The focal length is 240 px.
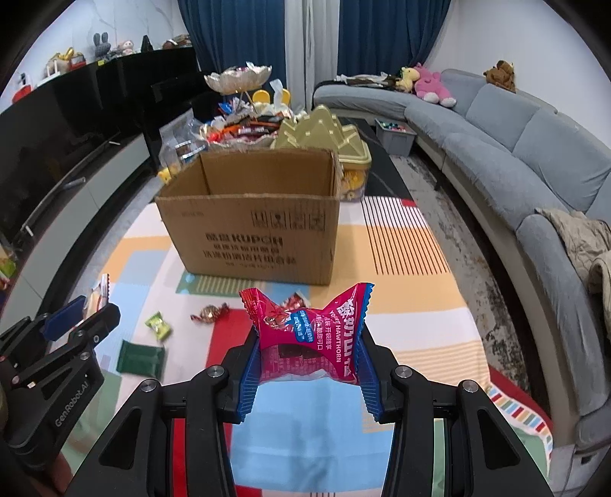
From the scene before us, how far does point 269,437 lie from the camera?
211 mm

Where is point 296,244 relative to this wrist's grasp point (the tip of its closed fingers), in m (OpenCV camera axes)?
(-0.016, -0.059, 0.154)

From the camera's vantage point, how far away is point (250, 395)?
0.252 ft

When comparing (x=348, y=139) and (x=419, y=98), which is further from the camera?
(x=419, y=98)

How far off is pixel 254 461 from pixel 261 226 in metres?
0.275

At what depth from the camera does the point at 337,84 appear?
5.427ft

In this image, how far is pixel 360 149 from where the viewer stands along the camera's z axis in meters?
0.412

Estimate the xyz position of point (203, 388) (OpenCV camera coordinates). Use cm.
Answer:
(-3.4, 4.0, 6.3)

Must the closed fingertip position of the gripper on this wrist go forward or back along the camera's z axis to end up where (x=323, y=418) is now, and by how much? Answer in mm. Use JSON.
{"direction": "forward", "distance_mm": 98}

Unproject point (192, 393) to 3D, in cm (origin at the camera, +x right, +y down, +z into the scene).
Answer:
(-3.7, 4.1, 6.0)

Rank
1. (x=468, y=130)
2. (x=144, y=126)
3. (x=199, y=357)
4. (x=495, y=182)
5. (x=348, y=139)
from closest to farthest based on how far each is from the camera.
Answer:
(x=199, y=357) < (x=348, y=139) < (x=495, y=182) < (x=468, y=130) < (x=144, y=126)

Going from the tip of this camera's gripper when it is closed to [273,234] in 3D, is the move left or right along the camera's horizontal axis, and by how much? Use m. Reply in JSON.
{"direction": "left", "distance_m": 0.042}

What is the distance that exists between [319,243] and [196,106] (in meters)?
2.147

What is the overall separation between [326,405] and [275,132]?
576 mm

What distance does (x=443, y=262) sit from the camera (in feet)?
1.233

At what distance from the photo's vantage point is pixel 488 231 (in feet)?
2.622

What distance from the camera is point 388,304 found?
328 mm

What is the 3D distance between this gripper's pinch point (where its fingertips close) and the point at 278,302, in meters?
0.208

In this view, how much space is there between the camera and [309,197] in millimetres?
232

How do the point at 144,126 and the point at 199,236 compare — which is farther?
the point at 144,126

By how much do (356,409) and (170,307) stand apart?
0.304m

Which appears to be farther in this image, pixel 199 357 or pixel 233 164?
pixel 233 164

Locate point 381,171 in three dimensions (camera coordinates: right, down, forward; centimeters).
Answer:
(19.9, -25.4, 59.3)

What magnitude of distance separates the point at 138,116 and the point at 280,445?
6.674 feet

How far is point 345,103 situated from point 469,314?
5.998 feet

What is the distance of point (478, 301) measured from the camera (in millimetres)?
762

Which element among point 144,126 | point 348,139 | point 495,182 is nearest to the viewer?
point 348,139
